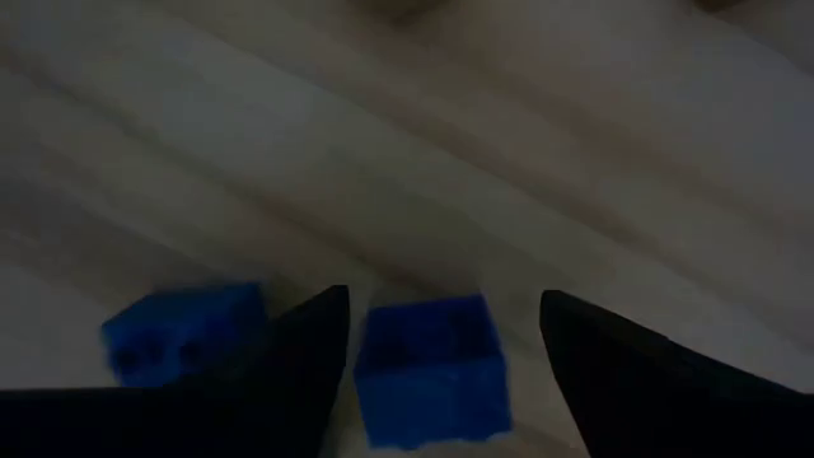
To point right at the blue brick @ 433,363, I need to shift 6 mm left and 1 mm down.
